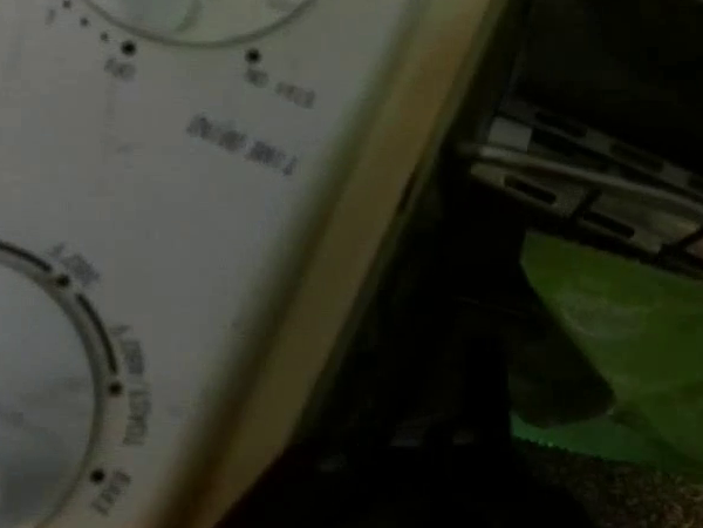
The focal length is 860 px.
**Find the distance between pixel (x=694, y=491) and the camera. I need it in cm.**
33.1 cm.

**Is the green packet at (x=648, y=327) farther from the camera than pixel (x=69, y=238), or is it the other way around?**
The green packet at (x=648, y=327).

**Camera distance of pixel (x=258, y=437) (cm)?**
12.6 cm.

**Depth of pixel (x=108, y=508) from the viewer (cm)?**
11.7 cm.

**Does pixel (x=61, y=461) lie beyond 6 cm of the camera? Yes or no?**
Yes.

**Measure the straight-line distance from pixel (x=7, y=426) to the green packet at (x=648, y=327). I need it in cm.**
11.0 cm.

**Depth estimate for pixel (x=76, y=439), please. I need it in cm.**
11.7 cm.

